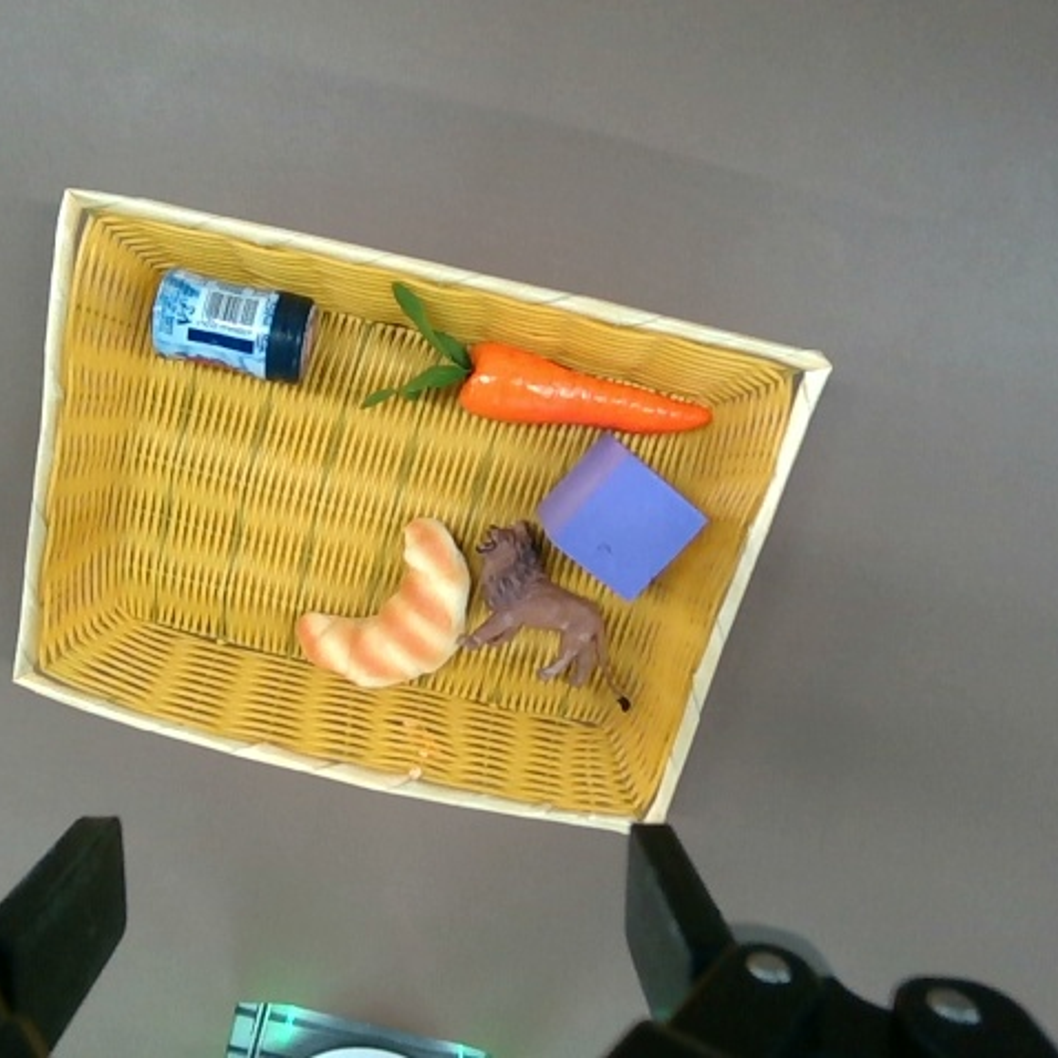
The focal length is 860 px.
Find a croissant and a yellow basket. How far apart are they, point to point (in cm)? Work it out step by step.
Croissant: pixel (395, 647), depth ≈ 50.2 cm
Yellow basket: pixel (211, 503), depth ≈ 51.9 cm
Offset across the image ≈ 14.1 cm
Depth offset = 51.9 − 50.2 = 1.7 cm
Distance = √(offset across the image² + depth offset²) = √(14.1² + 1.7²) = 14.2 cm
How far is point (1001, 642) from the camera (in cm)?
52.8
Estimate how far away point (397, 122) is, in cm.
45.7
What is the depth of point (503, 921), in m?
0.605
